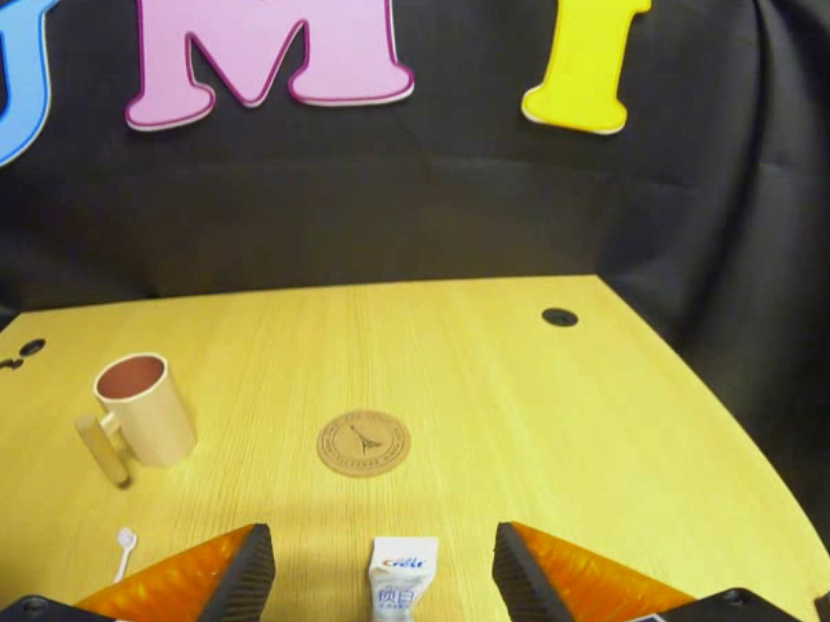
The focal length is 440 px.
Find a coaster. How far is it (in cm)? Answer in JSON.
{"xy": [364, 442], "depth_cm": 42.4}
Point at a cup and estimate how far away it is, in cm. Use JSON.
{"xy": [146, 412], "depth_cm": 34.7}
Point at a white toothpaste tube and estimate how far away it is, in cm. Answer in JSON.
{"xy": [394, 621], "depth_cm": 23.8}
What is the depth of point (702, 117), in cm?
48.2
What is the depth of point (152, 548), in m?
0.304
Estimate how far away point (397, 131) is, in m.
0.516
